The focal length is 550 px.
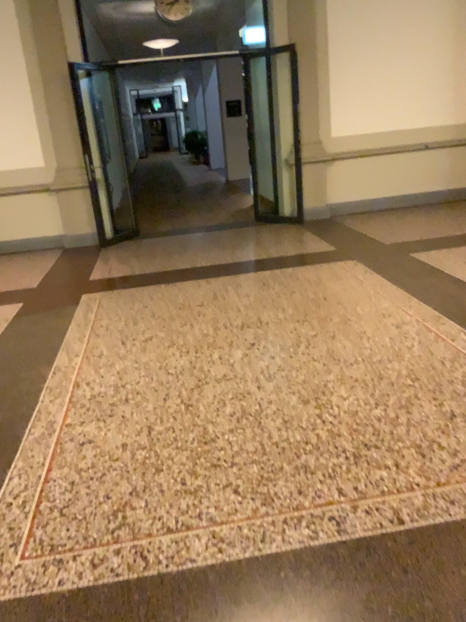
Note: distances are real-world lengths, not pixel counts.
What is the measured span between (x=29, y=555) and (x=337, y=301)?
3.03 metres

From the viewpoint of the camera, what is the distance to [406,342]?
3.53 metres

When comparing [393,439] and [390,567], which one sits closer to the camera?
[390,567]

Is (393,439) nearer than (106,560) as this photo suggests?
No

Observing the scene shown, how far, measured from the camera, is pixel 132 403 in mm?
3061

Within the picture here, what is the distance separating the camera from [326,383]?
3.09 m

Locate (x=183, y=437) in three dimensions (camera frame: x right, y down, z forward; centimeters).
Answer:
(-24, 62, 268)

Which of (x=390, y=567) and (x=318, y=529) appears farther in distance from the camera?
(x=318, y=529)

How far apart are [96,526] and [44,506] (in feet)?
0.94

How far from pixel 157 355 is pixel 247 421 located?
1.11 meters

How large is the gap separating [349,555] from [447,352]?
1.81 meters

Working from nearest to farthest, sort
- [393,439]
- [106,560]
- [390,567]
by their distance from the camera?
[390,567], [106,560], [393,439]

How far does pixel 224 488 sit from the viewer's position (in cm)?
228

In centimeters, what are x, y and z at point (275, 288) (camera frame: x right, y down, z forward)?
(37, -20, 481)

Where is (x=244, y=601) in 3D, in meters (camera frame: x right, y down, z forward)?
(0.04, 0.91, 1.73)

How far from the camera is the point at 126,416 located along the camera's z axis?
293 centimetres

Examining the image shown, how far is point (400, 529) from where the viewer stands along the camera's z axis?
1.97m

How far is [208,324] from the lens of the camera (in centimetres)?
413

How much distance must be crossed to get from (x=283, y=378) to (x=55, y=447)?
4.26 feet

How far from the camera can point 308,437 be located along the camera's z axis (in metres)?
2.58

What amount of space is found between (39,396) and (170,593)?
1812 millimetres

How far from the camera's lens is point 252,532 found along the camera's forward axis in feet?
6.64

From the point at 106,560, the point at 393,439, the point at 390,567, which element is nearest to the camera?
the point at 390,567
